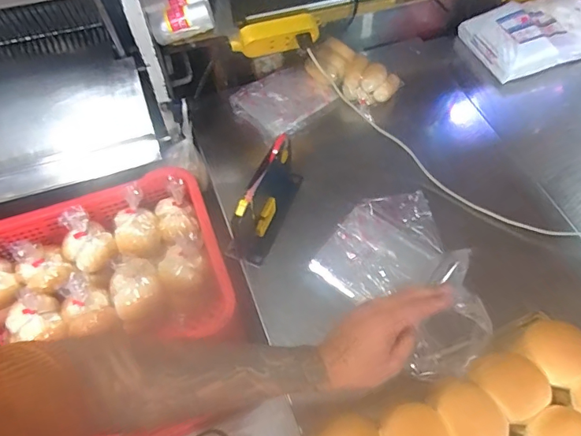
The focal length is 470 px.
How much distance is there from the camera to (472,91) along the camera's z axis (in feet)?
3.52

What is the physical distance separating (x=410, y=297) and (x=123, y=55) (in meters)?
0.77

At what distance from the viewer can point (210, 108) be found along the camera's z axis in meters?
1.06

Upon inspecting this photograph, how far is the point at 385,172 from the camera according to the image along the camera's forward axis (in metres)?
1.16

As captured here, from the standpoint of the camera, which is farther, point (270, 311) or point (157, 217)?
point (157, 217)

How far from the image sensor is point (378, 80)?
0.98m

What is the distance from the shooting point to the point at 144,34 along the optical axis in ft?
2.50

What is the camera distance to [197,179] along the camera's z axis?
3.257 feet

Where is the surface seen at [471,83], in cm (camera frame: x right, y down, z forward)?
(43.1, -32.1, 109.0)

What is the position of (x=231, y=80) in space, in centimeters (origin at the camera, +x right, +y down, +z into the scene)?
(-13.5, -31.4, 106.1)

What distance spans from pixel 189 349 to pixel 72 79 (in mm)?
733

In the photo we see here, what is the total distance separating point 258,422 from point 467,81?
3.653 feet

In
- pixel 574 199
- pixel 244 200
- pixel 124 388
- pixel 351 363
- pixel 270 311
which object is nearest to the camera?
pixel 124 388

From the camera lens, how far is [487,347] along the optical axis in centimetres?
77.6

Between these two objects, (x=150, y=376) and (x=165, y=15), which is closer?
(x=150, y=376)

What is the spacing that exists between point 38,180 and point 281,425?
968 millimetres

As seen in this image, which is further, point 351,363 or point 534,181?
point 534,181

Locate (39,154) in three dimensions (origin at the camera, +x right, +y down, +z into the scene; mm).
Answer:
(-484, -124, 908)

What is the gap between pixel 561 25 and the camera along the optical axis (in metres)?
1.08

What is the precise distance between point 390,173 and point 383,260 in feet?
1.27

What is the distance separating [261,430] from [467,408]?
0.93 m

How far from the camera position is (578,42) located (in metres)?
1.05

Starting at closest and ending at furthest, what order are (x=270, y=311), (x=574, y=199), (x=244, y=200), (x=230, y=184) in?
1. (x=244, y=200)
2. (x=270, y=311)
3. (x=574, y=199)
4. (x=230, y=184)
